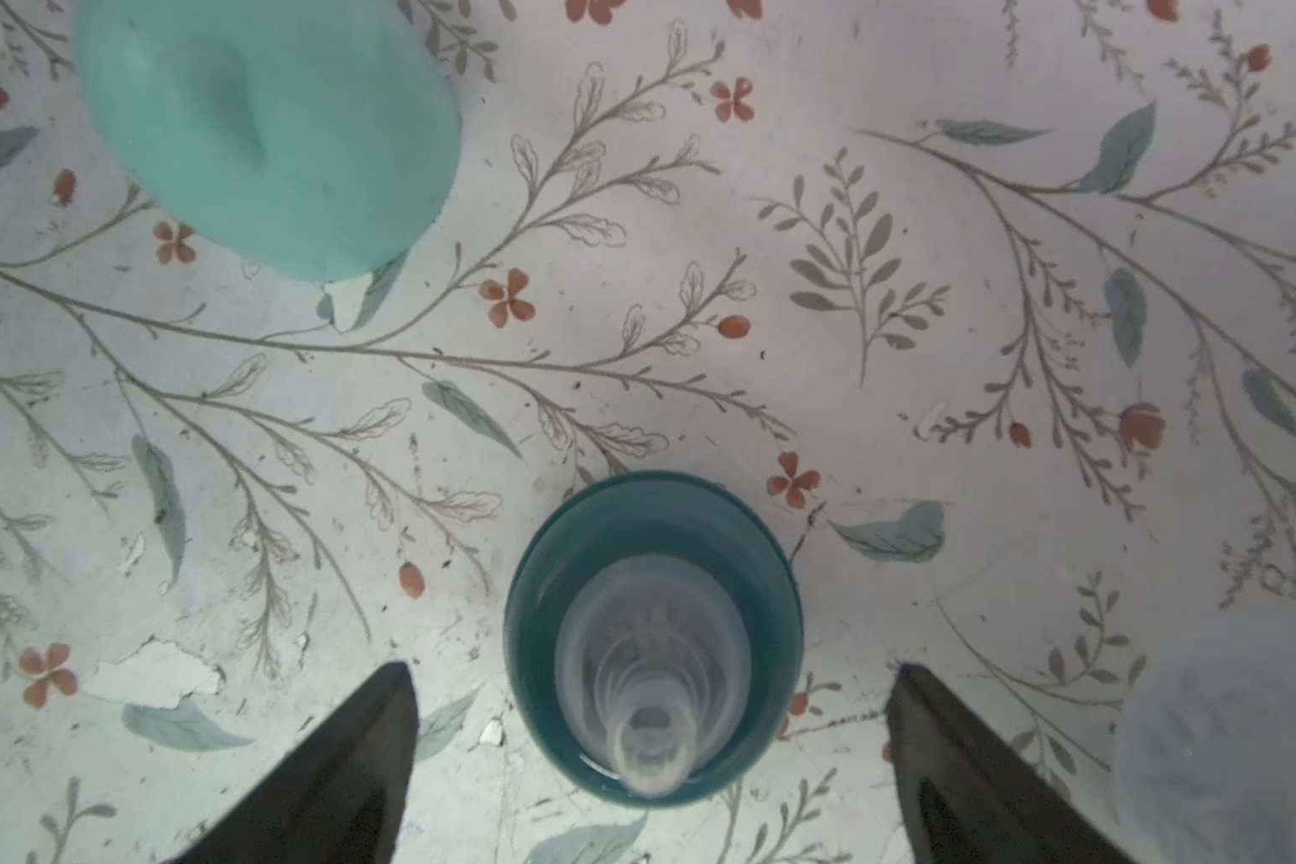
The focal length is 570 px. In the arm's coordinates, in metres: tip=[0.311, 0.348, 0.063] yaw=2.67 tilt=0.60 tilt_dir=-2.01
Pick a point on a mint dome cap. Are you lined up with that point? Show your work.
Mint dome cap: at (263, 102)
Spot straight below the gripper: (659, 627)
Gap right in the picture ≈ -0.072 m
Gap up in the picture ≈ 0.096 m
Picture right, in the arm's axes = (cos(yaw), sin(yaw)) = (cos(2.67), sin(2.67)) = (-0.891, 0.454)
Picture up, in the arm's axes = (-sin(yaw), cos(yaw)) = (-0.454, -0.891)
Move = gap right * picture right + gap up * picture up = -0.072 * (-0.891, 0.454) + 0.096 * (-0.454, -0.891) = (0.021, -0.118) m
New position = tip + move = (0.311, 0.348) + (0.021, -0.118) = (0.332, 0.230) m
Length of the move = sqrt(0.021^2 + (-0.118)^2) = 0.120 m
Lined up (within 0.02 m)? 0.120 >= 0.02, so no
